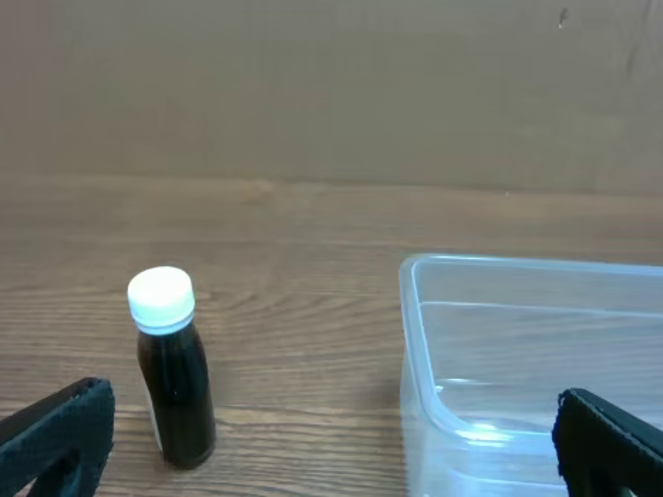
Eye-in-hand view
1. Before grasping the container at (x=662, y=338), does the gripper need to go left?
No
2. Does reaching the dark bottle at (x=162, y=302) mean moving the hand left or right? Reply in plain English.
From what I can see, left.
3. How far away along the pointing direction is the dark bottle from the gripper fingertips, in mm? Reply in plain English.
109mm or so.
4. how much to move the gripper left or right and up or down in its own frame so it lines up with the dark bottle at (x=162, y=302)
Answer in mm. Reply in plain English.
Shift 79mm to the left and 47mm down.
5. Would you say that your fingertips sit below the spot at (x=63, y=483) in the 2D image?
No.
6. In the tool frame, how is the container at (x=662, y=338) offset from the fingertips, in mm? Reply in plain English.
Go 203mm to the right, 106mm down and 158mm forward.
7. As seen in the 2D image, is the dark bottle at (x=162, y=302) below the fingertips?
No.
